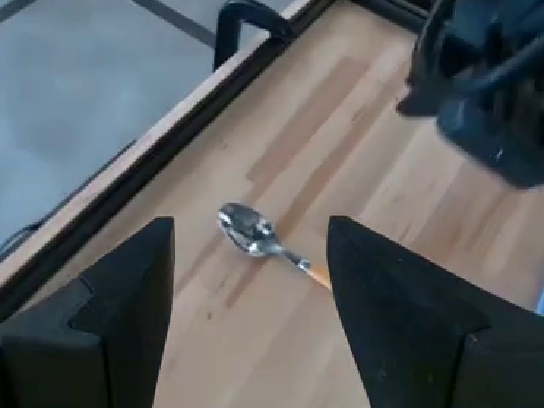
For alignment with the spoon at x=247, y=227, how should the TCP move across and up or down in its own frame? 2.1 cm to the right, 16.1 cm down
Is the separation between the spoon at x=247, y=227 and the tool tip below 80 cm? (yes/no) Yes
